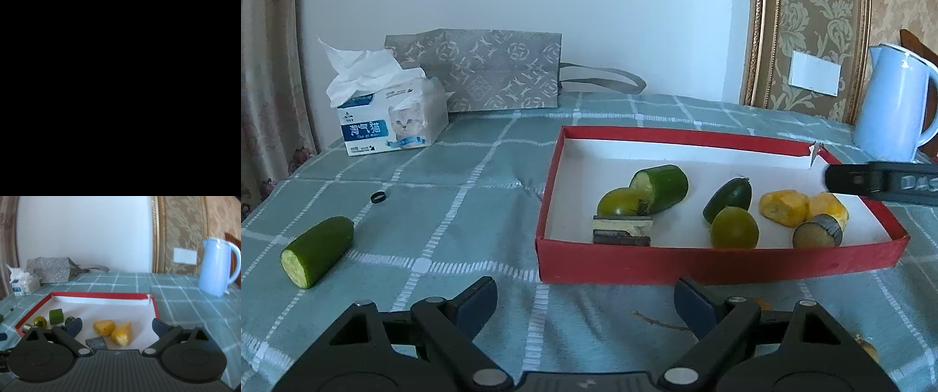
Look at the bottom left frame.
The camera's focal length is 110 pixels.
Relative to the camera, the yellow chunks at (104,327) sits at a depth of 205 mm.
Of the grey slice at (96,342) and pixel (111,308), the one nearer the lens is the grey slice at (96,342).
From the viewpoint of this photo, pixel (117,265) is 752 mm away.
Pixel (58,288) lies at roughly 443 mm from the camera.
